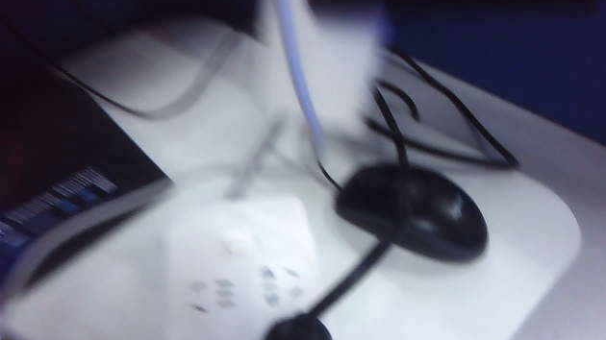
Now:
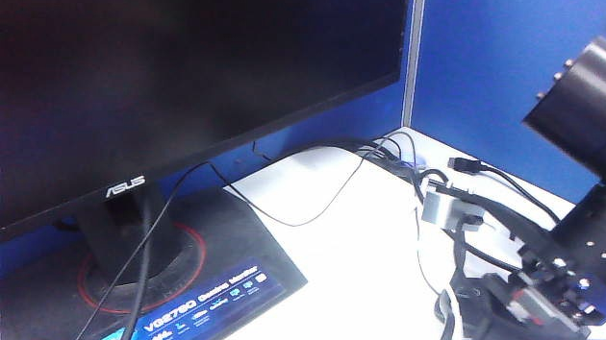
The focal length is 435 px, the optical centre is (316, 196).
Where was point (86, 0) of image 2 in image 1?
out of view
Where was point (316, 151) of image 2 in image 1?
[180, 23]
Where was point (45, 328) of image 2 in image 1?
out of view
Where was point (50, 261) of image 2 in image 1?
out of view
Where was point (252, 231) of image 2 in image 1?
[89, 124]
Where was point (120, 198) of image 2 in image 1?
out of view
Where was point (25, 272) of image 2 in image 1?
out of view
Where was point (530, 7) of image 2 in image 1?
out of view
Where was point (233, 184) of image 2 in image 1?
[61, 66]
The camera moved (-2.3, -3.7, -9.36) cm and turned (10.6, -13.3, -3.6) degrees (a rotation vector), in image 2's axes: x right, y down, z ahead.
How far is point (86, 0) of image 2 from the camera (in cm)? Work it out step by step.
In image 1: out of view, so can't triangulate
Estimated depth ~ 27.6 cm
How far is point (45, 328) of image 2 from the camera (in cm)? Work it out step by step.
In image 1: out of view, so can't triangulate
Estimated depth ~ 39.7 cm
